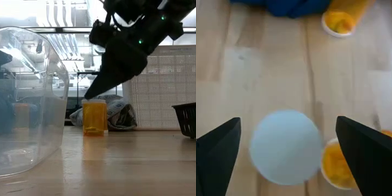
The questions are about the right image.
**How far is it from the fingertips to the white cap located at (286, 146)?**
The gap is 14mm.

